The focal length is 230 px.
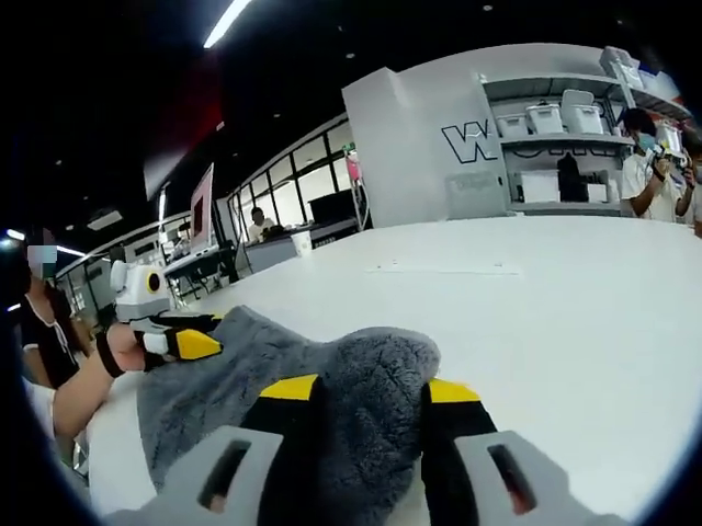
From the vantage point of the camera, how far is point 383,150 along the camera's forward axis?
2.425 m

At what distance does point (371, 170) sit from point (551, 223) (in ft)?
7.795

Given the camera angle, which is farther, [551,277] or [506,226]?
[506,226]

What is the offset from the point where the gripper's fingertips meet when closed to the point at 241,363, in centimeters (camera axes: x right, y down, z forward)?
(-10.6, 1.4, 2.5)

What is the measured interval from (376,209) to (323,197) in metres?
1.377

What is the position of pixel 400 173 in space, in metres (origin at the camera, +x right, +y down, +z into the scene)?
(0.422, -1.146, 2.443)

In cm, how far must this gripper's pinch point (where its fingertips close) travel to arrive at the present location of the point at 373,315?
14.7

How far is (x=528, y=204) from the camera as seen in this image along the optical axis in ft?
4.885

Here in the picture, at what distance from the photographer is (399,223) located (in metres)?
2.668

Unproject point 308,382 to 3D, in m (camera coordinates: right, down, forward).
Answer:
(-0.026, 0.052, 0.100)

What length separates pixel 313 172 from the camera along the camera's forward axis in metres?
4.040

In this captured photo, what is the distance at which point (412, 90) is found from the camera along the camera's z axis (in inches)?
80.26

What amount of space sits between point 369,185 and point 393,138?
660 millimetres

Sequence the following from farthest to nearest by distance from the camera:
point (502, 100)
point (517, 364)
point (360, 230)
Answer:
point (360, 230)
point (502, 100)
point (517, 364)

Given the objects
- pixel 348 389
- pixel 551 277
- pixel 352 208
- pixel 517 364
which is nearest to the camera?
pixel 348 389

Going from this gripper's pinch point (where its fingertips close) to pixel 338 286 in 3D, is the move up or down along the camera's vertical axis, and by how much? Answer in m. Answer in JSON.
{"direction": "up", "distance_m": 0.033}

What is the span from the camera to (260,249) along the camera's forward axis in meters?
2.486

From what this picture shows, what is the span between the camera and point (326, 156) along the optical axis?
3726 mm

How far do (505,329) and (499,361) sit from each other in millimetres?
45

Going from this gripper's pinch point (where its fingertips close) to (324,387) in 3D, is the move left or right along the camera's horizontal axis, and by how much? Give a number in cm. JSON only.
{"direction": "left", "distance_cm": 3.1}

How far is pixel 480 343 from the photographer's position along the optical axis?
0.576 feet

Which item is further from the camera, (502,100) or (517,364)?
(502,100)

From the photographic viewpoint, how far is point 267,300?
410 mm

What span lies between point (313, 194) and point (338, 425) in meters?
4.541

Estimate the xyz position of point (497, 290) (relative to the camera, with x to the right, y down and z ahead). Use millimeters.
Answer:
(166, 21, 254)

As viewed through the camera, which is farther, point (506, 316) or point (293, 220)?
point (293, 220)

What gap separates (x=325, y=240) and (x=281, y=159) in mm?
3196
